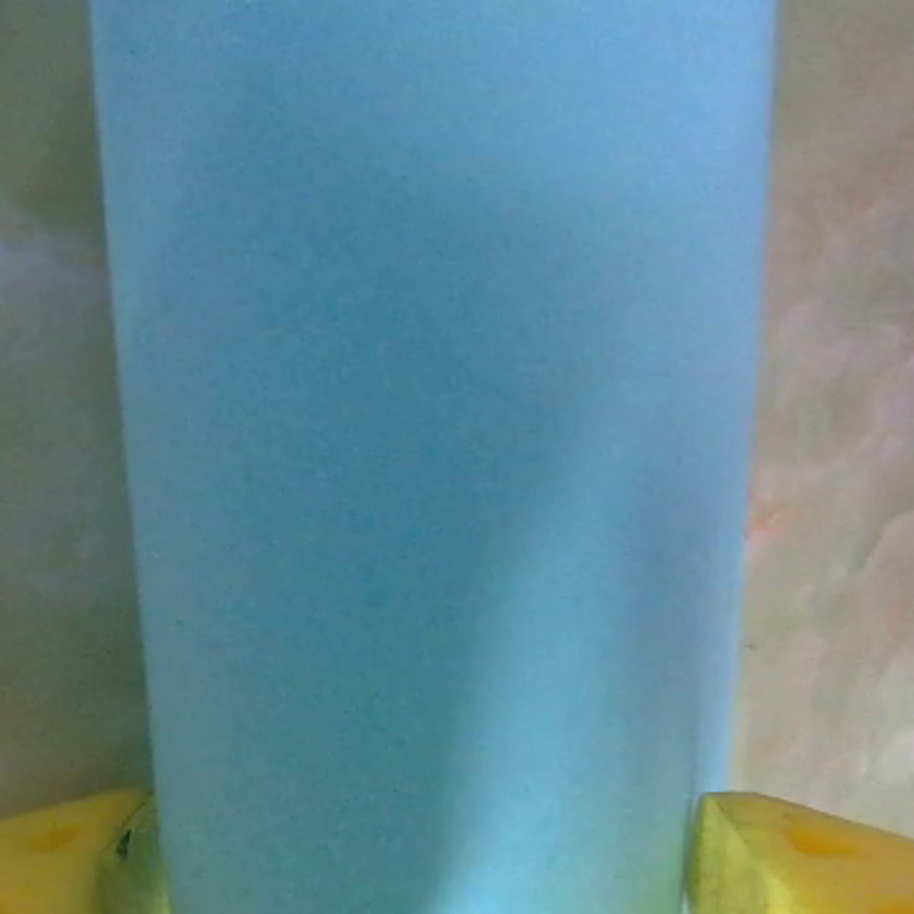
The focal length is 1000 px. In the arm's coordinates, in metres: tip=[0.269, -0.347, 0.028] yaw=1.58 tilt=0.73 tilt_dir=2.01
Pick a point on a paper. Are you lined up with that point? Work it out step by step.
Paper: pixel (420, 420)
Spot straight below the gripper: (430, 778)
Gap right in the image ≈ -0.009 m
Gap up in the image ≈ 0.037 m
Image right, in the arm's axes = (cos(yaw), sin(yaw)) = (cos(1.58), sin(1.58)) = (-0.009, 1.000)
Image up, in the arm's axes = (-sin(yaw), cos(yaw)) = (-1.000, -0.009)
Move = gap right * image right + gap up * image up = -0.009 * (-0.009, 1.000) + 0.037 * (-1.000, -0.009) = (-0.037, -0.009) m
New position = tip + move = (0.269, -0.347) + (-0.037, -0.009) = (0.232, -0.356) m
Distance to move = sqrt((-0.037)^2 + (-0.009)^2) = 0.038 m
Lined up (within 0.02 m)? 0.038 >= 0.02, so no
